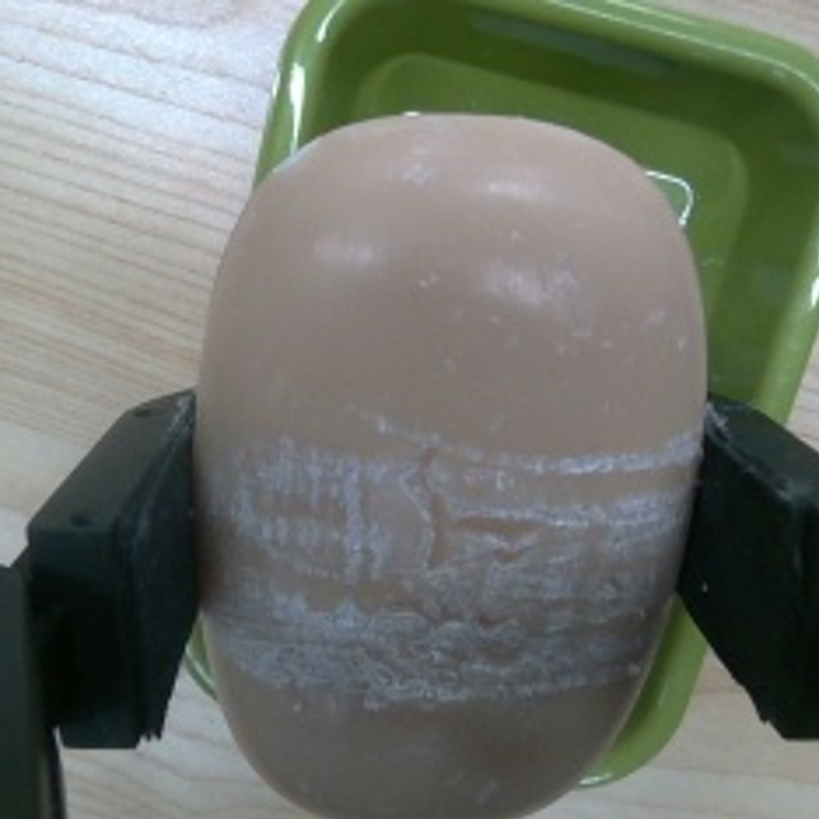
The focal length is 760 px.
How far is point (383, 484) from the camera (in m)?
0.069
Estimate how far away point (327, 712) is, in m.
0.078
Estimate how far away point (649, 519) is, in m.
0.076
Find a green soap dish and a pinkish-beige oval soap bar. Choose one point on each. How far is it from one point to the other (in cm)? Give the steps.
Green soap dish: pixel (694, 92), depth: about 12.8 cm
Pinkish-beige oval soap bar: pixel (449, 393), depth: about 6.6 cm
Difference in the image plane: about 7.1 cm
Depth difference = 12.8 - 6.6 = 6.2 cm
Distance = sqrt(difference in the image plane^2 + depth difference^2) = sqrt(7.1^2 + 6.2^2) = 9.4 cm
